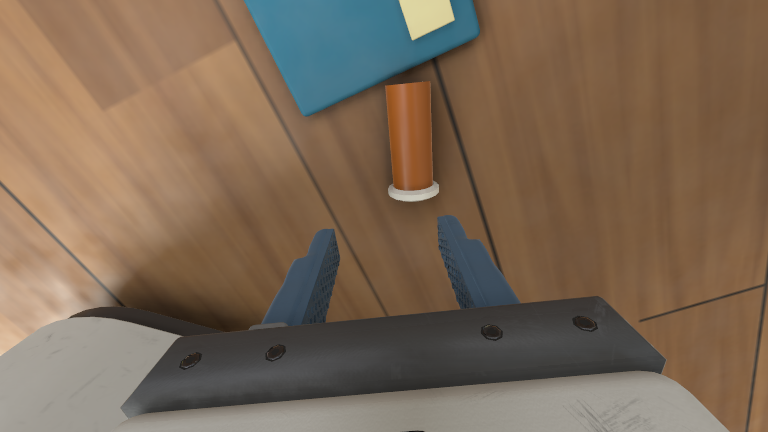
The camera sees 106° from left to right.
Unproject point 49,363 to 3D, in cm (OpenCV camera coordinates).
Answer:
(-26.3, 11.6, 22.9)

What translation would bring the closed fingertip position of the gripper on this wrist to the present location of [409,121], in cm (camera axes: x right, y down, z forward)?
(1.8, -8.6, 6.5)

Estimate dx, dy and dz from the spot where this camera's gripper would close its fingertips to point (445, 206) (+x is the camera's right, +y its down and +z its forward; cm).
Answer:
(6.0, -2.2, 13.2)

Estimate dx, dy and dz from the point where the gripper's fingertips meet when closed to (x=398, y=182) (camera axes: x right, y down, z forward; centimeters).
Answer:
(1.1, -4.2, 9.1)

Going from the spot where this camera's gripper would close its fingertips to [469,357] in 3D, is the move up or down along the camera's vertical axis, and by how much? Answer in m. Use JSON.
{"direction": "down", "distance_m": 0.017}

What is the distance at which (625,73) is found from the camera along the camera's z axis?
0.248m

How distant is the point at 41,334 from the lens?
10.18 inches

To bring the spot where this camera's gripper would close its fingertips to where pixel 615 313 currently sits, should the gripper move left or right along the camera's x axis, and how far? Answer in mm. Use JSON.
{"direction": "right", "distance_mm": 51}

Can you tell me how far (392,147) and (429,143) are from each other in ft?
0.102

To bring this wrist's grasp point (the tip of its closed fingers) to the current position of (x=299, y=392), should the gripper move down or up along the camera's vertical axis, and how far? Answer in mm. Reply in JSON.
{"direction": "down", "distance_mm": 23}

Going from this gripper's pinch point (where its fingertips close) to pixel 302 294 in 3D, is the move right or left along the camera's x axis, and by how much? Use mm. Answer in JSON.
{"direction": "left", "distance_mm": 32}

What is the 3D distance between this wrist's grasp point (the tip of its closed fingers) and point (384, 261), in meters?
0.163

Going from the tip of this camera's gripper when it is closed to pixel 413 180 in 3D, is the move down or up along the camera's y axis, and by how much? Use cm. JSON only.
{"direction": "up", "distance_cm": 4.2}

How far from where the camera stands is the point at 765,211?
30.1 centimetres

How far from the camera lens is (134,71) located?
0.244 metres

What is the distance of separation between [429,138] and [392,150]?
3.2cm

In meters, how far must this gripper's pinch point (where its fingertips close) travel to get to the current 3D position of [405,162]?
0.099

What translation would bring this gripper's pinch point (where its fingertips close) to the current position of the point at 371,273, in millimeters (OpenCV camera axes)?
(-16, 52, 165)

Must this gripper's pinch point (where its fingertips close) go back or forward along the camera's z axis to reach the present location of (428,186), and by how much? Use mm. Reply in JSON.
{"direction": "forward", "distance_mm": 91}

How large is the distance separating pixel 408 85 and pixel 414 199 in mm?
89
